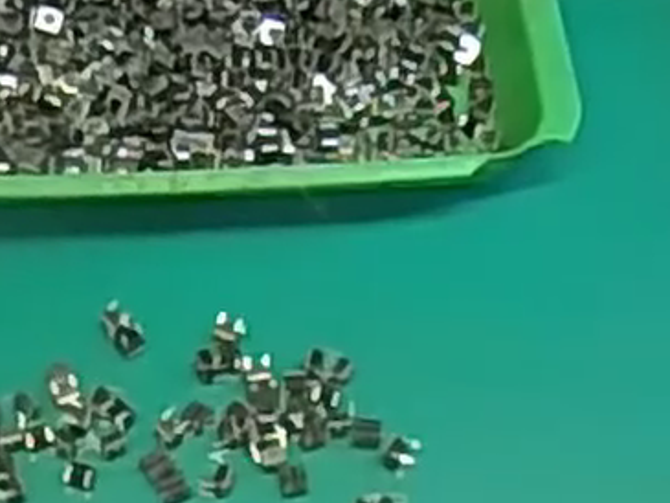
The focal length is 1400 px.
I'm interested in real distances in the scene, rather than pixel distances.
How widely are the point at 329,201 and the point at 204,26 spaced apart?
60 mm

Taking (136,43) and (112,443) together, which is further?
(136,43)

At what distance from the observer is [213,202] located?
34.0cm

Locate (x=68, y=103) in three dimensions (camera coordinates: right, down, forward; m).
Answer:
(-0.068, -0.038, 0.351)

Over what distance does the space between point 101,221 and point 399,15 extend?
0.105 m

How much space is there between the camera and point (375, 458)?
1.060 feet

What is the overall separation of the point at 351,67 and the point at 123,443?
0.121m

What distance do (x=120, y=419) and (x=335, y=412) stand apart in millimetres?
50

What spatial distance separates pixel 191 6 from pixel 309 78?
0.037 meters

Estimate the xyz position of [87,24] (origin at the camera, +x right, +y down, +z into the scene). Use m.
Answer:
(-0.065, -0.060, 0.363)

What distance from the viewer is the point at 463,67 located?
0.384 m

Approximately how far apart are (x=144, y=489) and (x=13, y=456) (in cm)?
3.0

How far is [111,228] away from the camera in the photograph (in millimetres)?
337

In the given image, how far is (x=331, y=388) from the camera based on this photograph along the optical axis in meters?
0.329

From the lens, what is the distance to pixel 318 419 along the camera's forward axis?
0.323 metres

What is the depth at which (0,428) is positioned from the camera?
31.3 centimetres

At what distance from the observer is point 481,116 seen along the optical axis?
1.237 feet

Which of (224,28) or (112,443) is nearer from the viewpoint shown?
(112,443)

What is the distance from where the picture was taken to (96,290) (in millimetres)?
334

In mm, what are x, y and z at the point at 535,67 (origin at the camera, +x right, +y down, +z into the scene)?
(50, -47, 365)
